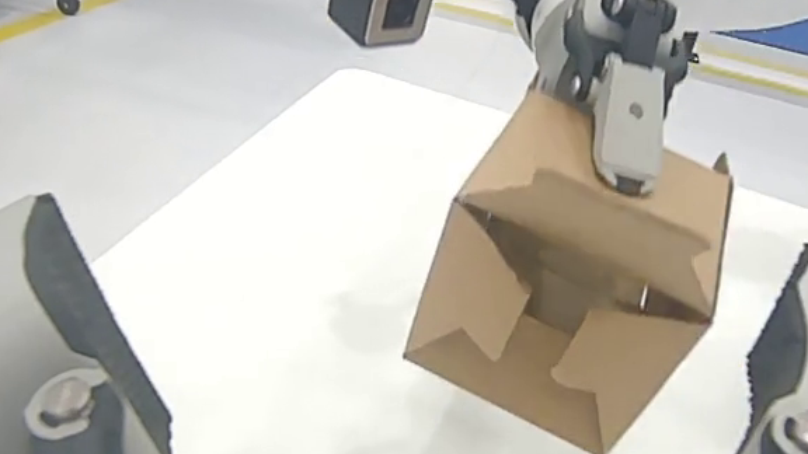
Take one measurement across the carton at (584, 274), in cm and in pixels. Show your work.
Actual size ≈ 8.0 cm
Edges: (449, 207), (703, 334)
Size in pixels = √((703 − 449)² + (334 − 207)²) = 284 px
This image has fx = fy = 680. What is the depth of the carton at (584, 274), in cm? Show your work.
Distance from the camera = focal length × actual size / size in pixels = 680 × 8.0 / 284 = 19.2 cm
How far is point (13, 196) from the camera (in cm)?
144.9
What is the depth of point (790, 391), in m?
0.091
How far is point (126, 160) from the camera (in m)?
1.638
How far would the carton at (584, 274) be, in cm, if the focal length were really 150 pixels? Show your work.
Distance from the camera = focal length × actual size / size in pixels = 150 × 8.0 / 284 = 4.2 cm
